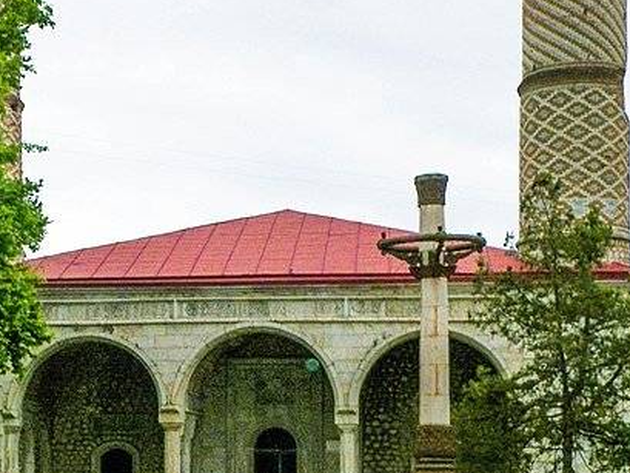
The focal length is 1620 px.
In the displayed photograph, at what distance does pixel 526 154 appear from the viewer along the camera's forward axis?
30250 mm

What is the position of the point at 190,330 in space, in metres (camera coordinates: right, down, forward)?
(-1.96, 1.48, 25.38)

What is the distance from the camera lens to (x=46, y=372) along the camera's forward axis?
2710 cm

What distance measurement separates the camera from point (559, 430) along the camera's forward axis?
20.7m

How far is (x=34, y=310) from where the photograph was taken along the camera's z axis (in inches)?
773

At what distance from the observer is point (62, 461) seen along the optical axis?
27.6 m

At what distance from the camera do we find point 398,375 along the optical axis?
26951 millimetres

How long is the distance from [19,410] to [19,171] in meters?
6.61

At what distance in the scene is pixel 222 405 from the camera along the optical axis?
1077 inches

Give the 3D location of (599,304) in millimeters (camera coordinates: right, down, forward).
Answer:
(3547, 840, 20514)

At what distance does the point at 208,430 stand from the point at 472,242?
11086mm

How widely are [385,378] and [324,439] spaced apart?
146 centimetres

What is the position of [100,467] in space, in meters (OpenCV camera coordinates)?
(-3.65, 3.94, 27.57)

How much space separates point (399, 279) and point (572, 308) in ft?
15.8

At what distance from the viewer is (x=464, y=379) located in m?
26.6

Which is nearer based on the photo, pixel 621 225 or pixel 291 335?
pixel 291 335

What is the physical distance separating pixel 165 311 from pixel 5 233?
7.32 metres

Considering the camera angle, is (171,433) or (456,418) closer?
(456,418)

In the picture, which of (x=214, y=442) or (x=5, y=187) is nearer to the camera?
(x=5, y=187)

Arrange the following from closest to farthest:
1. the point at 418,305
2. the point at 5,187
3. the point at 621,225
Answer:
the point at 5,187, the point at 418,305, the point at 621,225

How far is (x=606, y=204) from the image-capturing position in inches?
1174

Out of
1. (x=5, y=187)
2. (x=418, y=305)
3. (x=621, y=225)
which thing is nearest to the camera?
(x=5, y=187)

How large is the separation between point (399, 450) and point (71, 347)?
565cm
